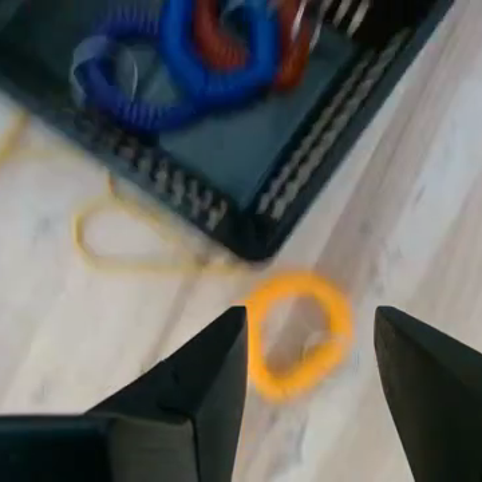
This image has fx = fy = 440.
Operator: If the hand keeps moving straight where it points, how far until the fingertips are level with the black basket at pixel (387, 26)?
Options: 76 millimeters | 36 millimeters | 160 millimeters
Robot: 76 millimeters
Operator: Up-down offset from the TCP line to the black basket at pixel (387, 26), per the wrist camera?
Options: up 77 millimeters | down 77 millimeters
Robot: up 77 millimeters
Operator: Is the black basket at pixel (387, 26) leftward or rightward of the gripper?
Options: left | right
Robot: right
